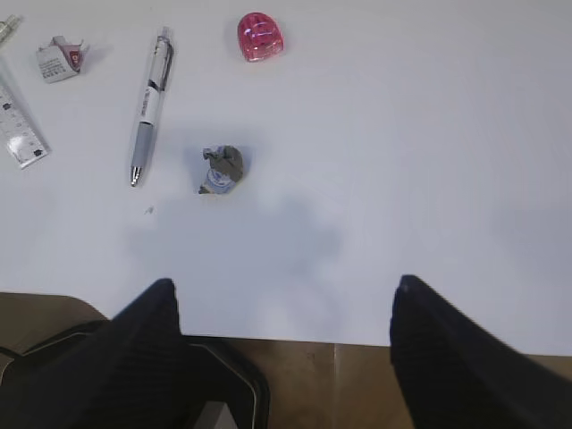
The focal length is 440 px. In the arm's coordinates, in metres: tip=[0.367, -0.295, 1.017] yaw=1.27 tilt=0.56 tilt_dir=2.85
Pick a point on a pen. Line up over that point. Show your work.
Pen: at (164, 48)
Going straight down, the gripper lands at: (279, 267)
Error right in the picture: about -0.102 m
Error up in the picture: about 0.193 m
Picture right, in the arm's axes = (cos(yaw), sin(yaw)) = (cos(1.27), sin(1.27)) = (0.296, 0.955)
Picture up, in the arm's axes = (-sin(yaw), cos(yaw)) = (-0.955, 0.296)
Move = error right * picture right + error up * picture up = -0.102 * (0.296, 0.955) + 0.193 * (-0.955, 0.296) = (-0.215, -0.040) m
Goal = tip + move = (0.367, -0.295) + (-0.215, -0.040) = (0.152, -0.335) m
Length of the move = sqrt((-0.215)^2 + (-0.040)^2) = 0.219 m
Lined up before moving (within 0.02 m)? 0.219 >= 0.02, so no
